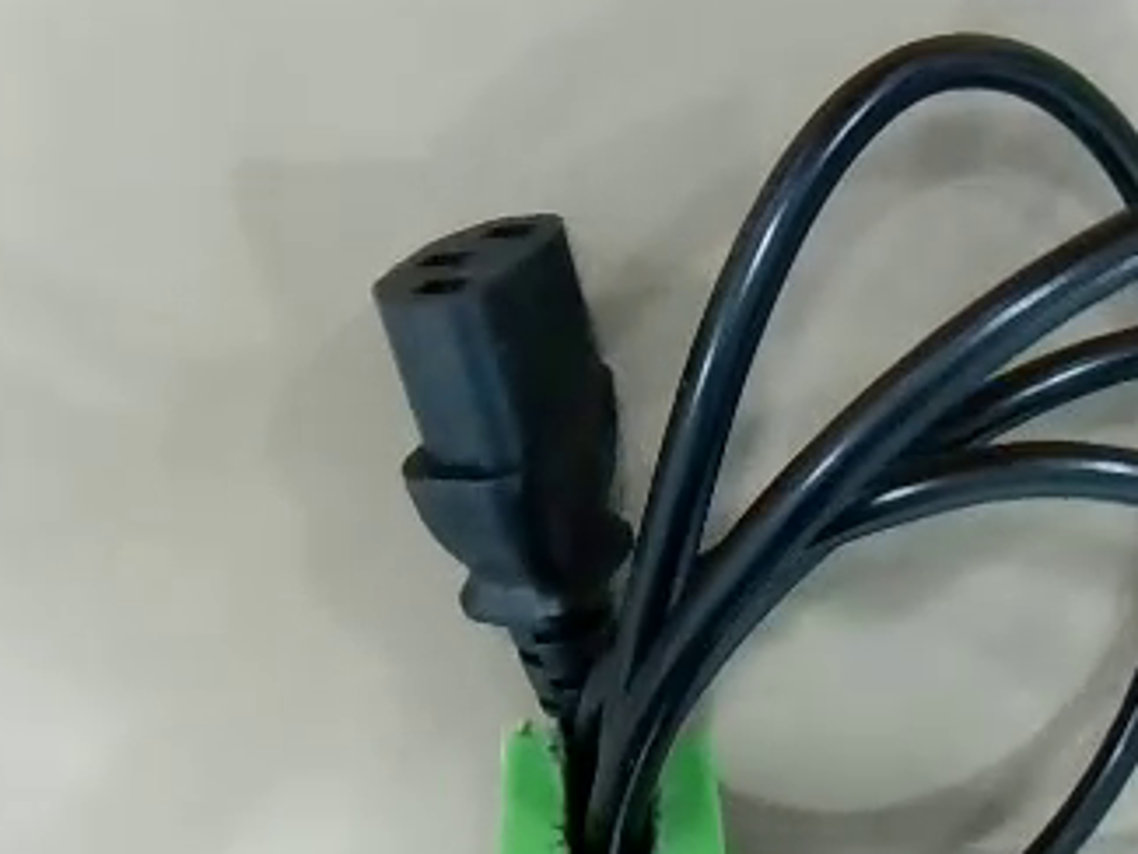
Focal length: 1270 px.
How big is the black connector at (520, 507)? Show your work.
True span ≈ 5.4 cm
Opposite edges: (476, 230), (554, 714)
Apparent span = √((554 - 476)² + (714 - 230)²) = 490 px
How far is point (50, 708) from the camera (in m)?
0.16
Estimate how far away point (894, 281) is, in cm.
14.8
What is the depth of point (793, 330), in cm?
14.9
